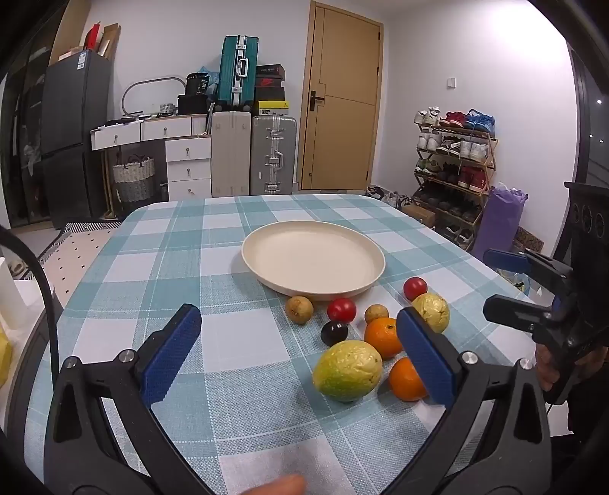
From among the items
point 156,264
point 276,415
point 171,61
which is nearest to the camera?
point 276,415

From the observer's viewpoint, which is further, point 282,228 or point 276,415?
point 282,228

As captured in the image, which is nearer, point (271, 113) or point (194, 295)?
point (194, 295)

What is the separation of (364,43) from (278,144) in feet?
6.166

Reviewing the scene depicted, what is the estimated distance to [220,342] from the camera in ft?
0.729

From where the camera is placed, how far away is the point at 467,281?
1.148 feet

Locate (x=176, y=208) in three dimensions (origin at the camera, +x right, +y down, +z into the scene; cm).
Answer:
(-32.7, -8.3, 56.2)

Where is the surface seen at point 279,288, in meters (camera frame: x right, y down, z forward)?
(-0.023, 0.059, 0.279)

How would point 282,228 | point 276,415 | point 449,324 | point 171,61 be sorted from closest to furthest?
point 276,415 → point 449,324 → point 282,228 → point 171,61

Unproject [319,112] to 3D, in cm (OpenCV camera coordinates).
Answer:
(22.1, -135.8, 225.5)

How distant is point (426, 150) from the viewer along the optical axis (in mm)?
1748

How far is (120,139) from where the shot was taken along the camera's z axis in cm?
130.0

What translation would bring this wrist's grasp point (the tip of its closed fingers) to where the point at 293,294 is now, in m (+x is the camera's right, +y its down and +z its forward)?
(-0.006, 0.032, 0.146)

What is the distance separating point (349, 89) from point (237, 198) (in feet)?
7.710

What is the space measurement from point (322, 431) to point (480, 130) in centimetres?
202.5

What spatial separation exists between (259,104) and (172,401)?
2.005 meters

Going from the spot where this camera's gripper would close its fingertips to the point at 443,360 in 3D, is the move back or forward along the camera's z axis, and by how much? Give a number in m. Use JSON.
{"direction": "back", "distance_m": 0.069}

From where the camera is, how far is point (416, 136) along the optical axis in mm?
2123

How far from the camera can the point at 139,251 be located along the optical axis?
360 millimetres

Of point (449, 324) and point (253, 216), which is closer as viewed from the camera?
point (449, 324)

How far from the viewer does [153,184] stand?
164.1 centimetres

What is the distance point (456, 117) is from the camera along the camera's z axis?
4.742 feet

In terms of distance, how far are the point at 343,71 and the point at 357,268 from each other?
263.5cm

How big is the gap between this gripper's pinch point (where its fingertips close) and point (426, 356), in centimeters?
7.7

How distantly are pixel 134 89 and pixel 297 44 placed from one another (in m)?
1.698

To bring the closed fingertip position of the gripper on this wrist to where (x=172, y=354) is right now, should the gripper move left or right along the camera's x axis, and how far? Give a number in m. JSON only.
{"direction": "left", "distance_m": 0.049}

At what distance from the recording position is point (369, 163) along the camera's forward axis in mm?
2725
